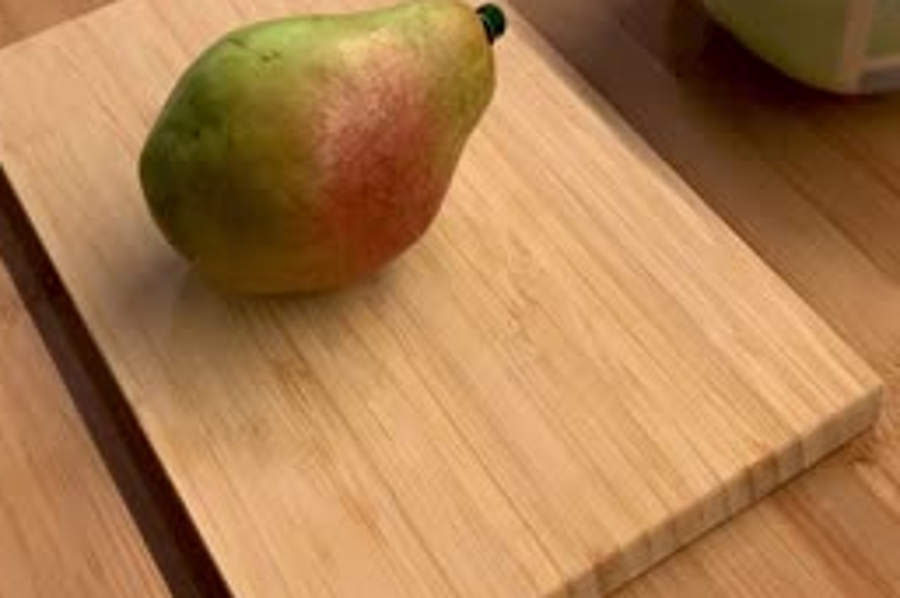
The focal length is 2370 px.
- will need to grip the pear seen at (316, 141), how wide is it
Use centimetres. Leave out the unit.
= 6.9
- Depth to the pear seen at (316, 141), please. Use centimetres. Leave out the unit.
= 58.9
